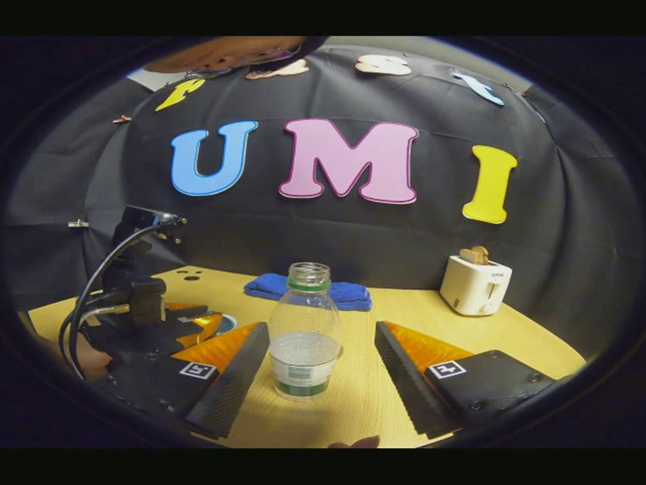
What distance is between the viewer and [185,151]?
2.146ft

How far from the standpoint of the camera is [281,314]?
198 mm

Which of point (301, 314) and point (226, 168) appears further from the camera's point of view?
point (226, 168)

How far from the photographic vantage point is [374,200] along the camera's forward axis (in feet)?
2.141

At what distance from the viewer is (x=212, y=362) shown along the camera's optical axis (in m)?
0.081

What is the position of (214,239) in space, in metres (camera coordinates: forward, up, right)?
(0.733, 0.021, -0.387)

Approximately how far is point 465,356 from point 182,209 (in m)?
0.890

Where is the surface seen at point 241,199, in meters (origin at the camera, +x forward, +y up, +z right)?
(0.694, 0.170, -0.269)

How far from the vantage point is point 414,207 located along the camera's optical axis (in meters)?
0.643

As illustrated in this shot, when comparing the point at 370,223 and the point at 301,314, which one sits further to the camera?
the point at 370,223

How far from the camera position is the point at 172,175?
657 mm

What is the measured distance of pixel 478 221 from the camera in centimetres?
62.3

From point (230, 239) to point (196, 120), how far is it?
57.1 centimetres

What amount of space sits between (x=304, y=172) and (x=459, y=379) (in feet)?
2.229

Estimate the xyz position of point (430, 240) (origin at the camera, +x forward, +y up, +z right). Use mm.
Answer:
(659, 16, 347)

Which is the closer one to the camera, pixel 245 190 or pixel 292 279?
pixel 292 279

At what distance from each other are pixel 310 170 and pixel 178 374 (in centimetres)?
67.0

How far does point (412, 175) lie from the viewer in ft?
2.036

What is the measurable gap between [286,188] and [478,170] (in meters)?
0.653

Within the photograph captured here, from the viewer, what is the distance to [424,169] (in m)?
0.611

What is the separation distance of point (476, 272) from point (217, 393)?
2.041ft
